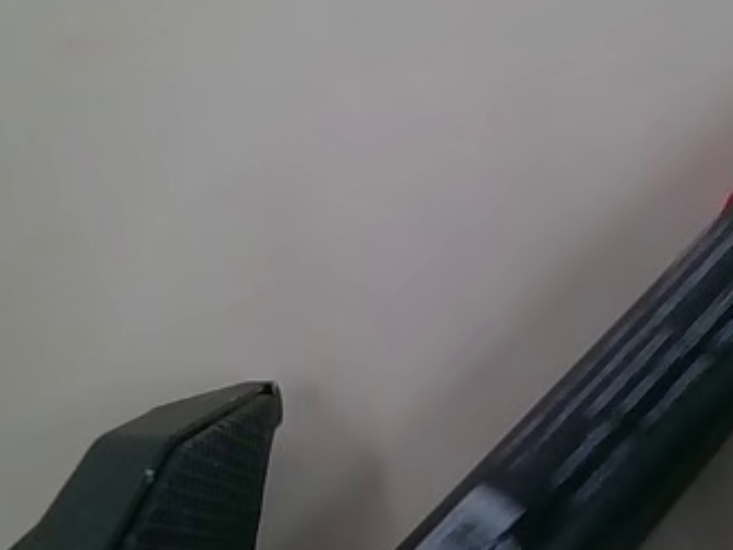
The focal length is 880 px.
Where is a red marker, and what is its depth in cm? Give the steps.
Position in the image: (593, 497)
Edges: (523, 419), (646, 538)
Apparent size = sqrt((646 - 523)^2 + (538 - 419)^2) = 171 px
True size: about 1.7 cm
Depth = focal length * true size / apparent size = 880 * 1.7 / 171 = 8.7 cm
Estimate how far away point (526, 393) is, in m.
0.106
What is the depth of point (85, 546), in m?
0.062
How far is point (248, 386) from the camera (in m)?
0.089
